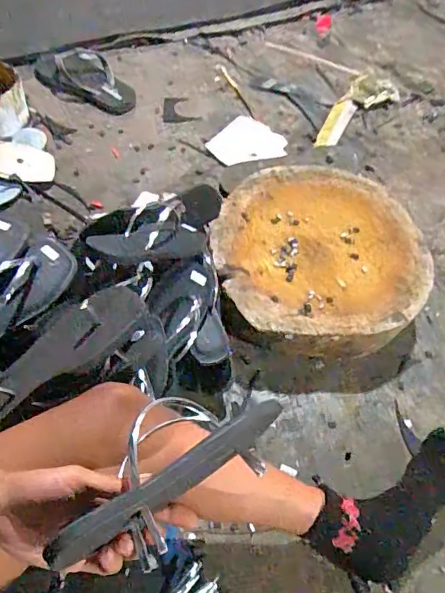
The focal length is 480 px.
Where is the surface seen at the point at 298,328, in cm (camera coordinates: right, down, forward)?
(10.7, 5.8, 75.2)

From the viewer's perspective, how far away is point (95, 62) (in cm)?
121.3

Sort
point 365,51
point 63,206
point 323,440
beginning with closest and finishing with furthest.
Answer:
point 323,440, point 63,206, point 365,51

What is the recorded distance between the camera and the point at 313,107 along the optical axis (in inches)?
51.40

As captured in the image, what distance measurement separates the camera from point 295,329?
2.464 ft

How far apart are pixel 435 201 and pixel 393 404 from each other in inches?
25.41

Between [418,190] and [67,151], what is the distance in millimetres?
791

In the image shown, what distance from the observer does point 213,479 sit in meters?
0.514

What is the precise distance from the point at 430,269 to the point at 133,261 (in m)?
0.491

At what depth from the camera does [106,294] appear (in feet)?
2.040

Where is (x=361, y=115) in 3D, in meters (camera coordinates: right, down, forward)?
(0.296, -0.379, 1.272)

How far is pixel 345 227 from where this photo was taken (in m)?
0.912

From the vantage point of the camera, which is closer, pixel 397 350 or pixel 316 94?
pixel 397 350

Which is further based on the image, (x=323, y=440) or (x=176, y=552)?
(x=323, y=440)

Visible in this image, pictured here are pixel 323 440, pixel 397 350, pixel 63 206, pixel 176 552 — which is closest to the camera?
pixel 176 552

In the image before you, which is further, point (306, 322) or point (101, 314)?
point (306, 322)

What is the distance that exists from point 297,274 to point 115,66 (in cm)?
70.1

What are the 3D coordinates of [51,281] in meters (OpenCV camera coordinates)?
(-0.221, -0.014, 0.613)

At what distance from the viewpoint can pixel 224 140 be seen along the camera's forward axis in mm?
1134

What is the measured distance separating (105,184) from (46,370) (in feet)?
1.836

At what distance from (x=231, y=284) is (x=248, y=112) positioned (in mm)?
564

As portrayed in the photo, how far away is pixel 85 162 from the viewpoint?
1083mm

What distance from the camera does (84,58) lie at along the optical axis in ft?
3.993
